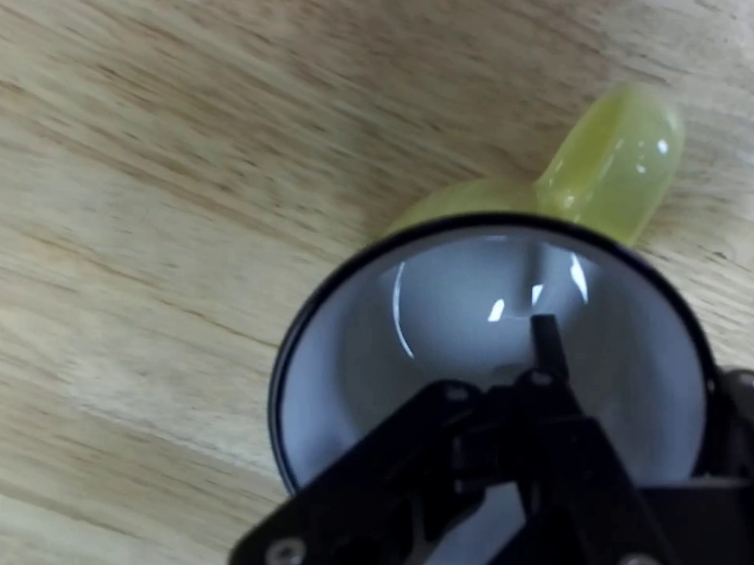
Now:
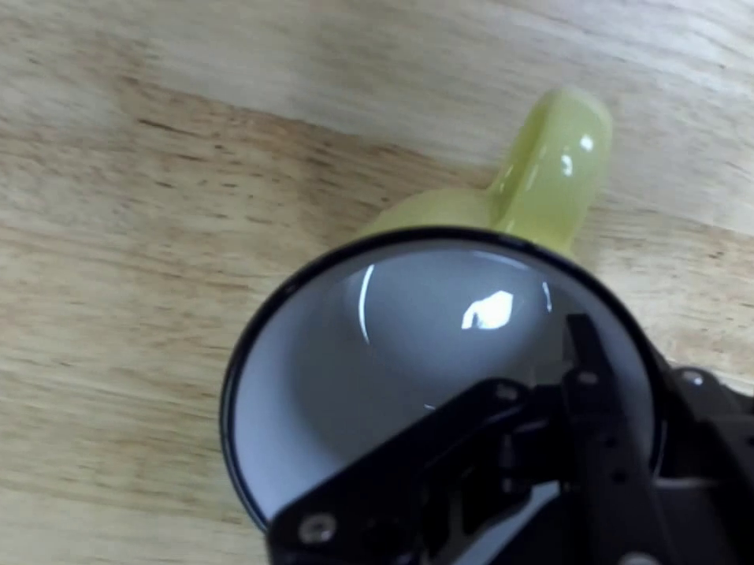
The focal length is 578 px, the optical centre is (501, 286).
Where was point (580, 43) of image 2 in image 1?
out of view
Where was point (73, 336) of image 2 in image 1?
[456, 97]
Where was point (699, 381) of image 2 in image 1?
on the gripper
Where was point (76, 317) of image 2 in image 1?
[467, 75]
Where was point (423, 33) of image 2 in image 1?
out of view
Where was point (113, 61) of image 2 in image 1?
out of view
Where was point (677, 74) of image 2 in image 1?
out of view
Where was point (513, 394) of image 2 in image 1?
on the gripper
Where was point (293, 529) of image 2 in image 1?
on the gripper
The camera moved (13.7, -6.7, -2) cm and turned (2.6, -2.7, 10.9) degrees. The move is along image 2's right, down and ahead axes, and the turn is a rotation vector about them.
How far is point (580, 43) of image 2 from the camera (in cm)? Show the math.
In image 1: out of view, so can't triangulate
Depth by eye ≈ 18.6 cm
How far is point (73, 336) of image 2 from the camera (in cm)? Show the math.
In image 1: (456, 97)
Lens distortion: small
Without the rotation = (456, 97) rotated by (-2.6, 2.7, -10.9) degrees = (452, 135)
Parallax in x = 452 - 73 = 379 px
Pixels from centre = 452 - 501 = -49 px
Depth = (focal length * move right - pixels from centre * move ahead) / parallax = (578 * 13.7 - (-49) * (-2)) / 379 = (7918.6 - 98) / 379 = 7820.6 / 379 = 20.6 cm
